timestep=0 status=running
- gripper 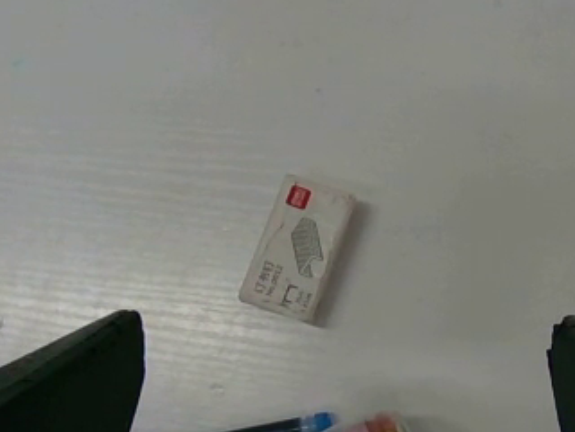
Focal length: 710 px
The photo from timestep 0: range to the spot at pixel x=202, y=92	319 millimetres.
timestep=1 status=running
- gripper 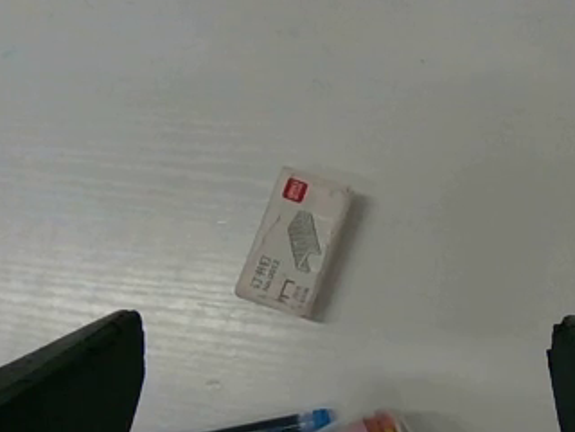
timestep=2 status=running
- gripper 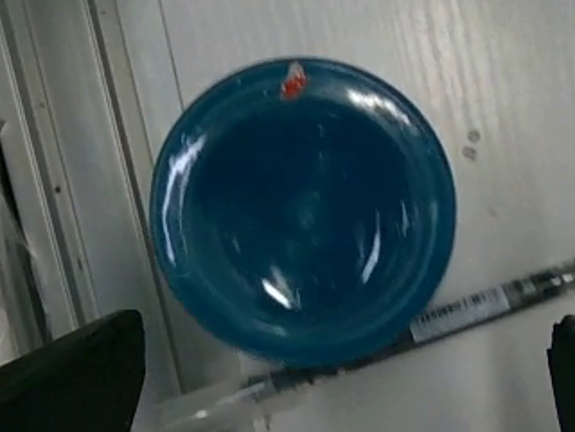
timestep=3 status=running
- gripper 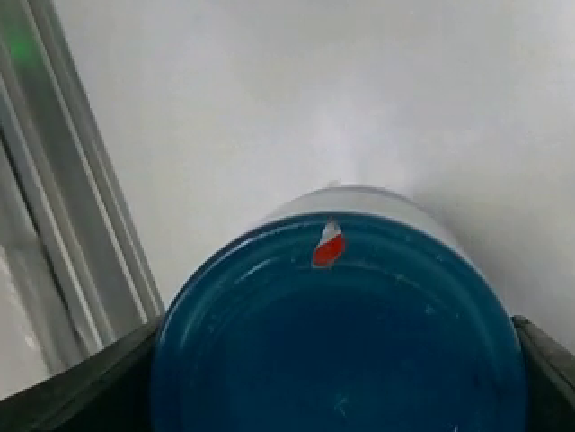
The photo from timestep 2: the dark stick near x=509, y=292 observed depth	204 millimetres.
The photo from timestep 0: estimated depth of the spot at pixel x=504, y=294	275 millimetres.
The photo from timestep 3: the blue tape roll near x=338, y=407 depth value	118 millimetres.
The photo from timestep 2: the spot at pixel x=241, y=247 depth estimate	151 millimetres.
